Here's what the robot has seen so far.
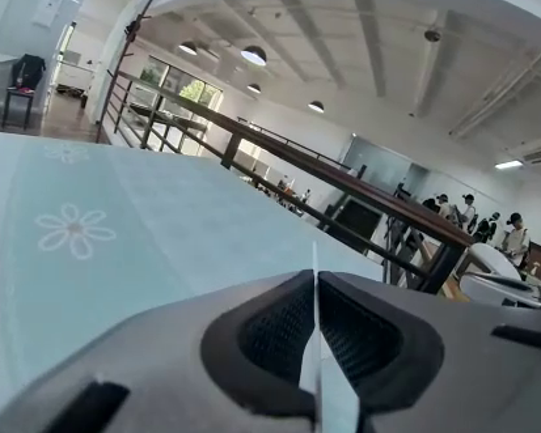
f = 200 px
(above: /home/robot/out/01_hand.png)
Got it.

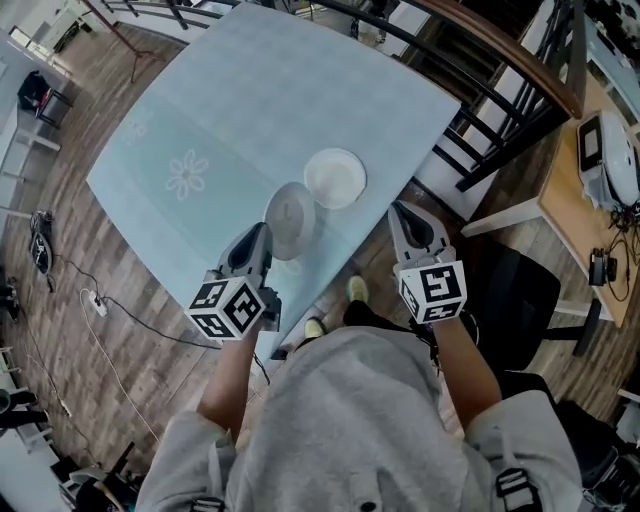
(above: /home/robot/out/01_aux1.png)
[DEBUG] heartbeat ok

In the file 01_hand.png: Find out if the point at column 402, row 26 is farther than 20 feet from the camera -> nope
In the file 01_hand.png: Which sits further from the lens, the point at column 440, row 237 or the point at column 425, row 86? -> the point at column 425, row 86
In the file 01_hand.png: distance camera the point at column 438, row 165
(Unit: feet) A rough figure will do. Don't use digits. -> fifteen feet
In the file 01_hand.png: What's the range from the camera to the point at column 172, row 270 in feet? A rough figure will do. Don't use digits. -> one foot
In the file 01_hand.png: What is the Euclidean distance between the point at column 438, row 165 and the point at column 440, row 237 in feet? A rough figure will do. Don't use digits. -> twenty feet
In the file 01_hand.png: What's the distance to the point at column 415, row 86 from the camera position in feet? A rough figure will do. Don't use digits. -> eleven feet
